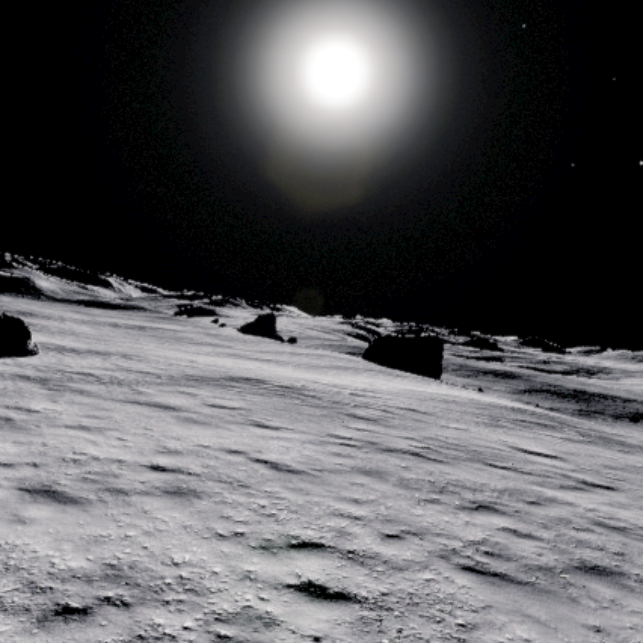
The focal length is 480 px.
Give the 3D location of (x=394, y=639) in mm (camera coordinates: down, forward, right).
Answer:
(2854, 4086, 652)

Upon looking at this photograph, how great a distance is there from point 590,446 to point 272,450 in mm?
14762

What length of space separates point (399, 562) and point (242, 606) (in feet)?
7.34

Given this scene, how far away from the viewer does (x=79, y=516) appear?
5535 mm

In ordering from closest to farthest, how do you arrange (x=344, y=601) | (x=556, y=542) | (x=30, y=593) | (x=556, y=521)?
1. (x=30, y=593)
2. (x=344, y=601)
3. (x=556, y=542)
4. (x=556, y=521)

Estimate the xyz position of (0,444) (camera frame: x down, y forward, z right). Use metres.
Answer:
(2.13, 7.83, -5.47)

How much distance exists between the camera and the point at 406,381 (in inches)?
1670

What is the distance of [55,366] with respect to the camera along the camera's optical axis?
809 inches

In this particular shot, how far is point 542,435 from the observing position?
19273 millimetres

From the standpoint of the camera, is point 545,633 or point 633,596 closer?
point 545,633

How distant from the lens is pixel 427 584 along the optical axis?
5204 mm

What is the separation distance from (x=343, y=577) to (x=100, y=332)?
5441 cm

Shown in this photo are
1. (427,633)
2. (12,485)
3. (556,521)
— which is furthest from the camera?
(556,521)

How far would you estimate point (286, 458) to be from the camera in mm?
9607

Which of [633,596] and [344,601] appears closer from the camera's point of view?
[344,601]

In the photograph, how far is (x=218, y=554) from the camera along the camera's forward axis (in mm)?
5135

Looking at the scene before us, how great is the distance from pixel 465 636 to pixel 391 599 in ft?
2.51

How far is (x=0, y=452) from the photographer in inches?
293

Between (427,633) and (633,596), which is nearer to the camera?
(427,633)

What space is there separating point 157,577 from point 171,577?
0.13 meters

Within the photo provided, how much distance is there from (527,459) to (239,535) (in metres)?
10.4

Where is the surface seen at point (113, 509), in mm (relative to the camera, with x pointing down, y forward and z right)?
(2447, 5906, -2676)

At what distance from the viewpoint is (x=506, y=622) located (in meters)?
4.69
